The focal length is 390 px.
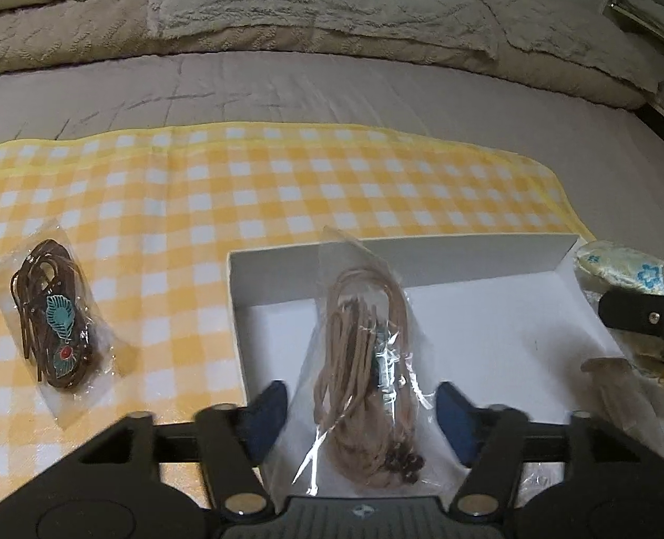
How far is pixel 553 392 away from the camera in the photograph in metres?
0.249

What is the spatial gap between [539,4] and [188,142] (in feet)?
3.181

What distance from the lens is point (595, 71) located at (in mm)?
814

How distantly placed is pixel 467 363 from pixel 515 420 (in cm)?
17.6

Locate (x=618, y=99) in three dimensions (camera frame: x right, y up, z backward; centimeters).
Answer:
(86.3, 55.1, -88.7)

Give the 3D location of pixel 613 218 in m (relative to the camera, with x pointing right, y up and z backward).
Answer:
(0.408, 0.083, -0.464)

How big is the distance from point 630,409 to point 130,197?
0.436m

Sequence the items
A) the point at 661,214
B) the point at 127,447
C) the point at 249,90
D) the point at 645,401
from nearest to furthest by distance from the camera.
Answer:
1. the point at 127,447
2. the point at 645,401
3. the point at 249,90
4. the point at 661,214

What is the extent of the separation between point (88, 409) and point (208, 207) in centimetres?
18.5

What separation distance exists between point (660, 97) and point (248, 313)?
1.521 metres

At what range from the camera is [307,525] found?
0.175 ft

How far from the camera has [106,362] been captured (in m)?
0.209

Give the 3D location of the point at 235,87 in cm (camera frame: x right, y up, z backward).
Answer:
(-13.0, 24.1, -47.1)

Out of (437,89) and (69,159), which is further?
(437,89)

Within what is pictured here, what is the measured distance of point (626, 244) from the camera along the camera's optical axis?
1.401ft

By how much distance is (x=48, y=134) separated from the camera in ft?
1.127

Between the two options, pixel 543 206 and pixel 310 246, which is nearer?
pixel 310 246

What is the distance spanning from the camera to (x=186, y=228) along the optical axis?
0.292m

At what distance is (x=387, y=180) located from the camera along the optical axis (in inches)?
14.91

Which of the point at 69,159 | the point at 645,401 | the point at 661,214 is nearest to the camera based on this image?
the point at 645,401

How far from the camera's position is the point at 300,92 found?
48.8 cm

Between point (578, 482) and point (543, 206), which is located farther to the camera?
point (543, 206)

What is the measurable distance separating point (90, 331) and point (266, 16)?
0.583 meters
